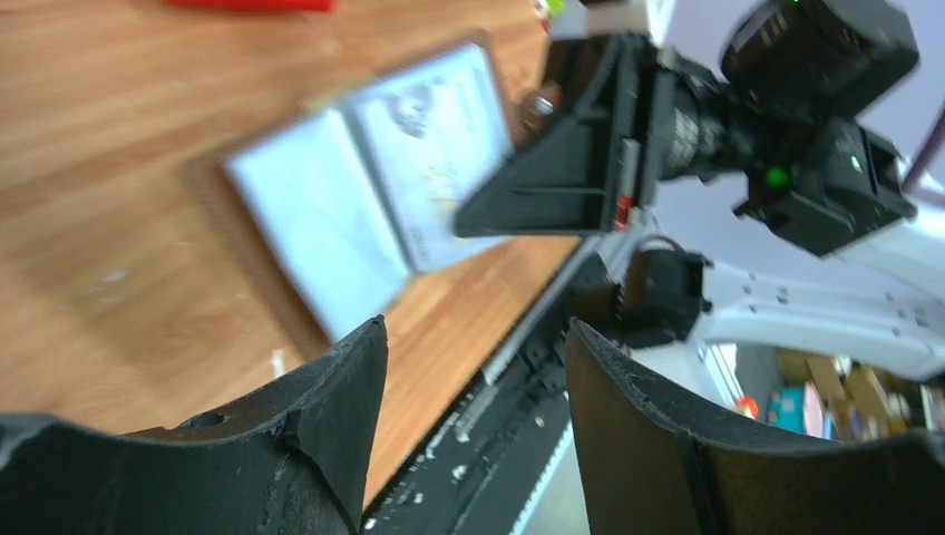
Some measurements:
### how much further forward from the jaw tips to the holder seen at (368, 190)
Approx. 8.8 cm.

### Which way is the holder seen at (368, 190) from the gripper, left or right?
Easy: left.

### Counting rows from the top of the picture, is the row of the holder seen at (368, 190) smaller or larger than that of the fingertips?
The row number is smaller for the holder seen at (368, 190).

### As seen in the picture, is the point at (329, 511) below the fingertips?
Yes.

